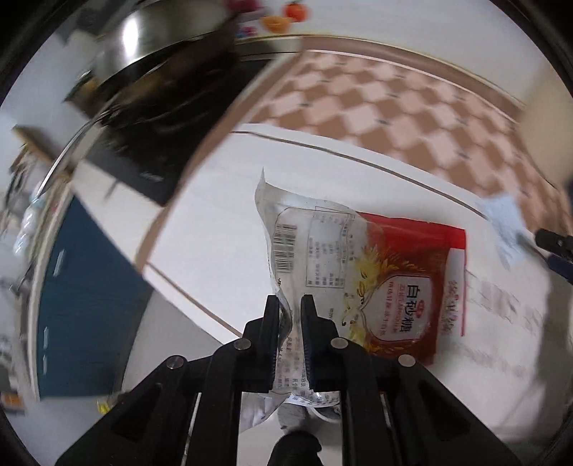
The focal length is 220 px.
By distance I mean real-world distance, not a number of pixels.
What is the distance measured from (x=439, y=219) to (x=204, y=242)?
0.260 metres

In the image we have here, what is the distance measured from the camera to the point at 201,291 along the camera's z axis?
0.717 feet

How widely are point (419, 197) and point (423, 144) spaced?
3.49 inches

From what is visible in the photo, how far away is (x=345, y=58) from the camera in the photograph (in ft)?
1.088

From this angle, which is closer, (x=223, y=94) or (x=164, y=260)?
(x=164, y=260)

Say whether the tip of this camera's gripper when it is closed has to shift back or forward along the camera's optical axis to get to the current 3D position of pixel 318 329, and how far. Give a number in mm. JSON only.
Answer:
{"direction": "back", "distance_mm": 43}

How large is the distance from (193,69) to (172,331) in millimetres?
1203

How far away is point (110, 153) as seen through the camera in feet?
1.376

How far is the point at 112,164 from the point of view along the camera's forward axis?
15.42 inches

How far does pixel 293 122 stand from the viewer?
27.9 centimetres

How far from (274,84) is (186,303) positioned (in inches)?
15.22

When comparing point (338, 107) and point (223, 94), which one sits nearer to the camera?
point (338, 107)

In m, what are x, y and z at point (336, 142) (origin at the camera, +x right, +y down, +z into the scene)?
(0.059, -0.127, 0.251)

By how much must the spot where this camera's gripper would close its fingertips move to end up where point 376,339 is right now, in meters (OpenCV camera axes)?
(0.065, 0.036, 0.013)

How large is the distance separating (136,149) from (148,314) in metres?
1.093

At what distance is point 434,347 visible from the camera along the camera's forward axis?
147 mm

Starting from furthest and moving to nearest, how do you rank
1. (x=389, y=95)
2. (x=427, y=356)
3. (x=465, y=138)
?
(x=389, y=95) > (x=465, y=138) > (x=427, y=356)

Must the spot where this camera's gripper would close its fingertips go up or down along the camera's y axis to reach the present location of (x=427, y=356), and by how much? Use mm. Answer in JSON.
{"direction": "down", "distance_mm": 62}

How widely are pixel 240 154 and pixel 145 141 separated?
28.2 centimetres

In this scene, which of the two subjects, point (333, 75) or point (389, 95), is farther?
point (333, 75)

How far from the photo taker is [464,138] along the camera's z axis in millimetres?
218

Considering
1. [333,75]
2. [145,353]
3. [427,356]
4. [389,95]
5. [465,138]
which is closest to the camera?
[427,356]

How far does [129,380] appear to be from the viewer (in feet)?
3.174

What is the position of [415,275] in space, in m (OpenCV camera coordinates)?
(0.099, 0.024, 0.152)

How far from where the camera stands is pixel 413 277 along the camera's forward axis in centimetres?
15.1

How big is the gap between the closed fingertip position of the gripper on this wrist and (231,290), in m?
0.100

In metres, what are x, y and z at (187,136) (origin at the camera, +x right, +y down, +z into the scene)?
(-0.175, -0.186, 0.319)
